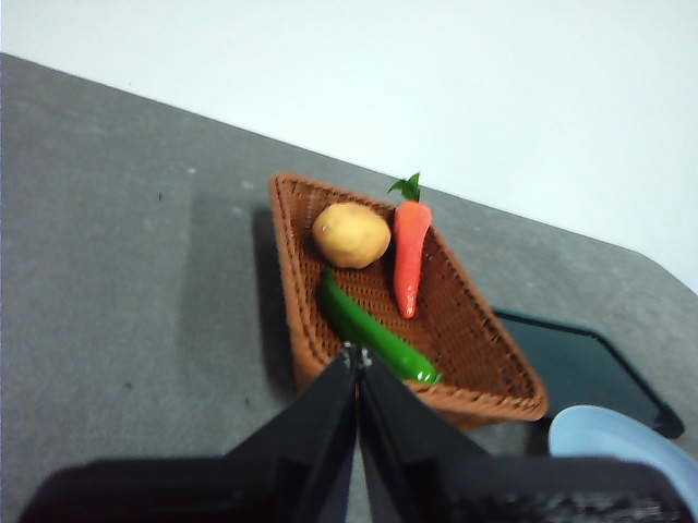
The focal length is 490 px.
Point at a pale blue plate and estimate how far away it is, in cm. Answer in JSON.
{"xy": [585, 429], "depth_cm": 44.1}
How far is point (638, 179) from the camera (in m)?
1.02
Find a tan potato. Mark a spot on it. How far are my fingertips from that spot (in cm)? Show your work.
Where the fingertips would meet: pixel (356, 362), depth ≈ 13.3 cm
Tan potato: pixel (352, 236), depth ≈ 45.8 cm
Ahead = object depth - fingertip depth = 45.8 - 13.3 = 32.5 cm
Right of the fingertips ≈ -0.4 cm
Down from the fingertips ≈ -5.0 cm
Total distance = √(ahead² + right² + down²) = √(32.5² + (-0.4)² + (-5.0)²) = 32.9 cm
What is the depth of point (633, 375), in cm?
59.4
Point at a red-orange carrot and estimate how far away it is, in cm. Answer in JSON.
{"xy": [410, 223], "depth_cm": 51.5}
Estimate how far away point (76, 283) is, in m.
0.35
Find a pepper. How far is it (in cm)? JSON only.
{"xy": [357, 327], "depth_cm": 38.6}
